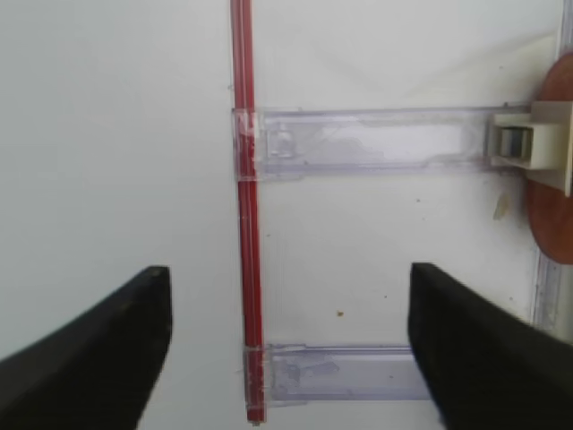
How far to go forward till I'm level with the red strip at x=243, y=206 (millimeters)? 124 mm forward.
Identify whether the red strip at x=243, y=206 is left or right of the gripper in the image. Left, as far as I can tell.
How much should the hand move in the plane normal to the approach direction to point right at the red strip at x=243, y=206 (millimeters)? Go 24 mm left and 26 mm down.
